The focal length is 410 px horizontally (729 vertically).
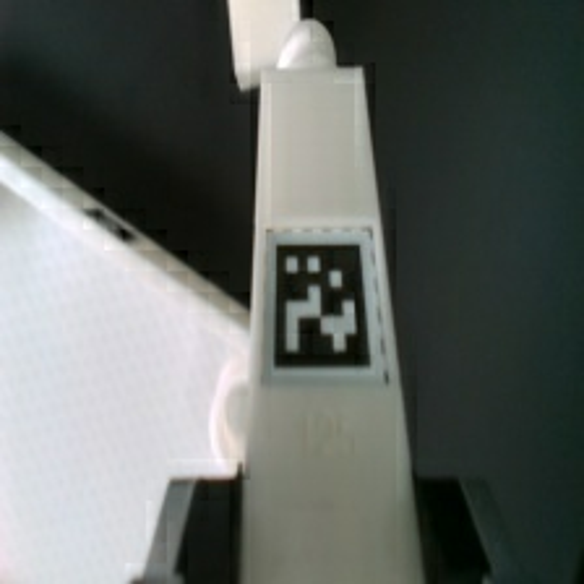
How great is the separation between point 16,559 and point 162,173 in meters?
0.142

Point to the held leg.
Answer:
[324,288]

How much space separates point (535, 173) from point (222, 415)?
189 millimetres

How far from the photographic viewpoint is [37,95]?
0.207 metres

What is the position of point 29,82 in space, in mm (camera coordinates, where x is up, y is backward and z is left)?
(58, -206, 133)

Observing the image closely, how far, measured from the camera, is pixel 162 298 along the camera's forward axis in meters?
0.217

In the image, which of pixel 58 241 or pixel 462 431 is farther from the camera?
pixel 462 431

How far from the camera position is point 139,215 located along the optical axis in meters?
0.216

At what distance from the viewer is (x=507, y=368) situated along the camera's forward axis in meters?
0.241

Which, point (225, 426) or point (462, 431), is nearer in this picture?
point (225, 426)

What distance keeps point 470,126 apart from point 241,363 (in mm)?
145

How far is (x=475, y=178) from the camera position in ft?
0.755

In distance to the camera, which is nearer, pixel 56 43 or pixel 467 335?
pixel 56 43

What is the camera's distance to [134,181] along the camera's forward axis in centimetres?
21.4

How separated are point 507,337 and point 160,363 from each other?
196mm

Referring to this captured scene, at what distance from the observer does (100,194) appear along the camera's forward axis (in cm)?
21.3

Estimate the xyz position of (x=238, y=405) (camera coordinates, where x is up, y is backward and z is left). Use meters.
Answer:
(-0.035, -0.216, 0.030)

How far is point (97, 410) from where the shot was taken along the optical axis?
220mm
